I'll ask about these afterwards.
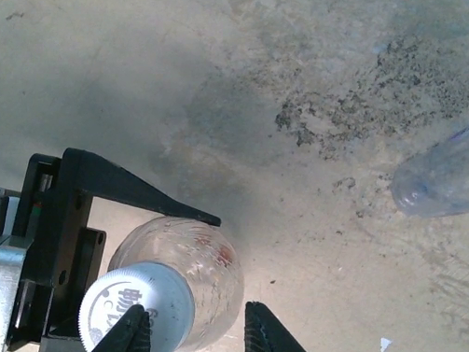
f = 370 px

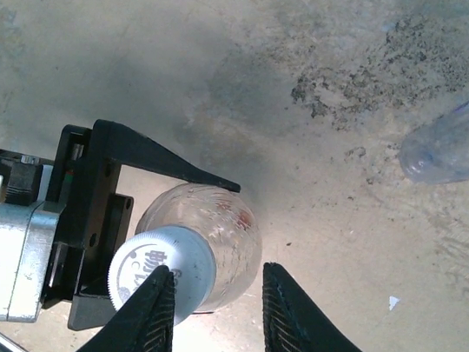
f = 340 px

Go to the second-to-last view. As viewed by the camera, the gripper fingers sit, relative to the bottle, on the left.
